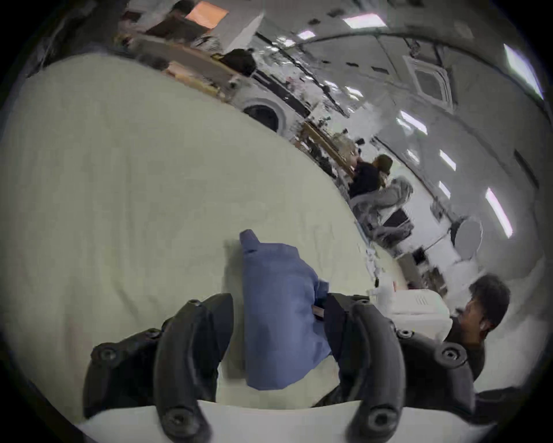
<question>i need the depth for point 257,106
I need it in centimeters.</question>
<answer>104.5 centimeters.</answer>
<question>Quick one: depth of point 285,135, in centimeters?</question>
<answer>128.4 centimeters.</answer>
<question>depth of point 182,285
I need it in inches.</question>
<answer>Roughly 5.4 inches.</answer>
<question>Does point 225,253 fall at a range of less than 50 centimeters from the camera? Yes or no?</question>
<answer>yes</answer>
